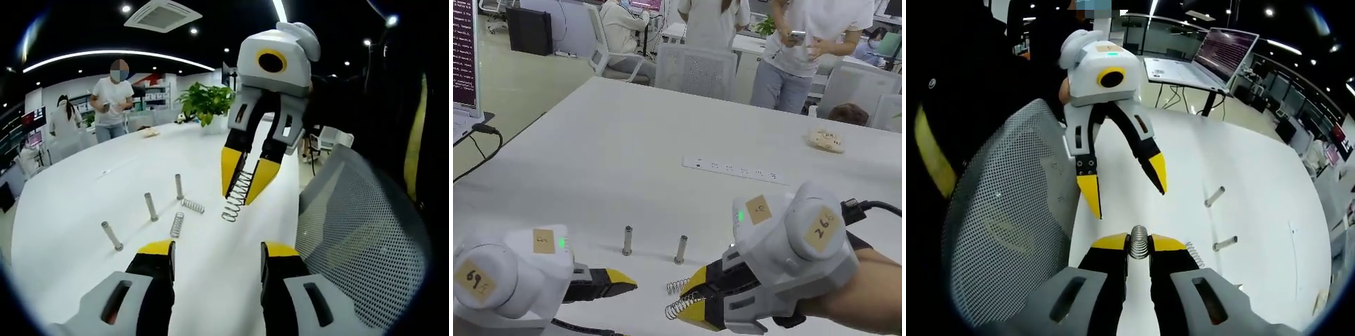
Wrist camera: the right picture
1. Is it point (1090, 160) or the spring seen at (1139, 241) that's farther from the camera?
point (1090, 160)
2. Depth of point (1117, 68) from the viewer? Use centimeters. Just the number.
11
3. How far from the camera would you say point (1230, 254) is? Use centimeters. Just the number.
21
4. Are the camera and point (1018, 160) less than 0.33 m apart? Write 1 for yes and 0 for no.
1
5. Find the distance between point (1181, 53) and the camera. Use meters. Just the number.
3.86
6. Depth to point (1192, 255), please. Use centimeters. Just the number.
21
